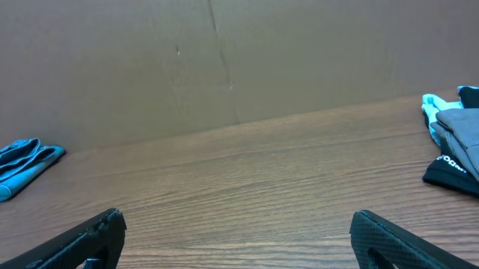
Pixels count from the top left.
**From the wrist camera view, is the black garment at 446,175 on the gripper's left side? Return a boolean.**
False

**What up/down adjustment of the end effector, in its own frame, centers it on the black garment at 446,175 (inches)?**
Down by 3.9 inches

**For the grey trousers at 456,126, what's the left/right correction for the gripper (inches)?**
Right by 11.7 inches

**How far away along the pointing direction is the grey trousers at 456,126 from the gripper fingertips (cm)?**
23.2 centimetres

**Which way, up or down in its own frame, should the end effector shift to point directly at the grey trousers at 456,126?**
Down

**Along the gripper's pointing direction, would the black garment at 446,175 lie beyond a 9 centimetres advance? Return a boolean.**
True

